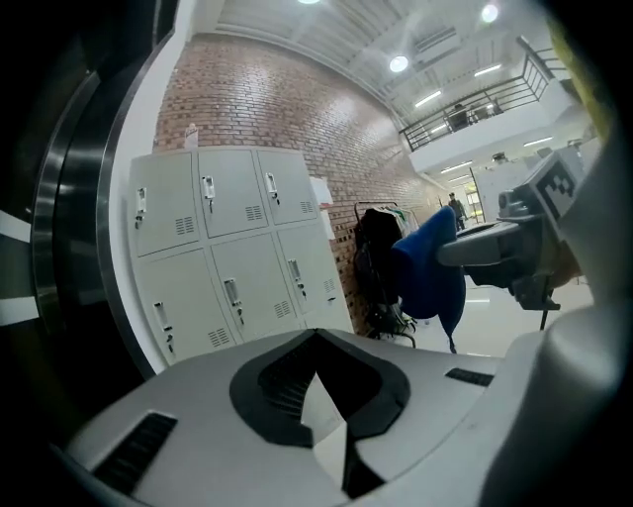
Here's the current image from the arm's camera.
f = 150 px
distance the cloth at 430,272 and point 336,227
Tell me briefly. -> Close to 1407 mm.
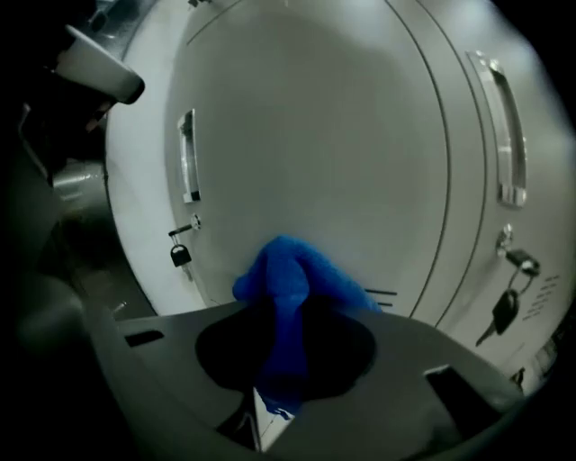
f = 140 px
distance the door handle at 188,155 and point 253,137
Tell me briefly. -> Close to 96 mm.
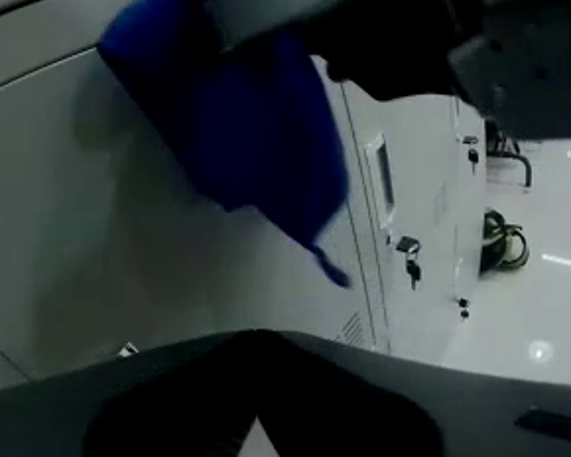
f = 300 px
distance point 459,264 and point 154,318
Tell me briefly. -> Close to 745 mm.
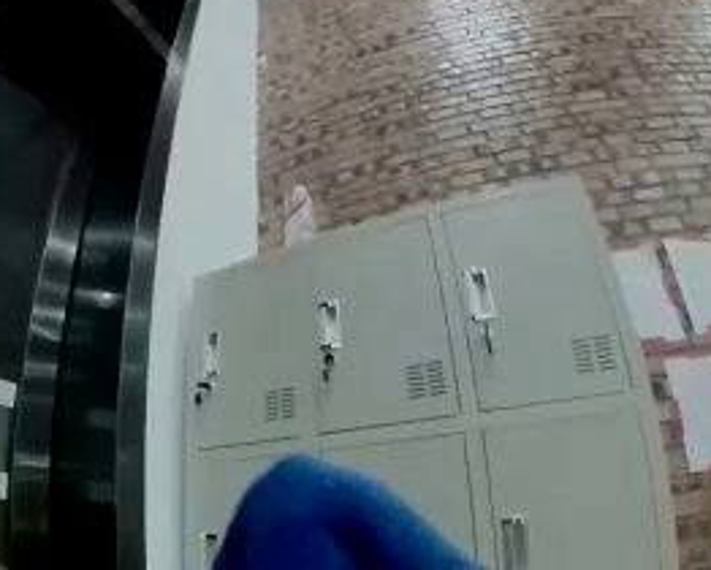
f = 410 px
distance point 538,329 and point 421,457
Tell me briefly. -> Close to 291 mm.
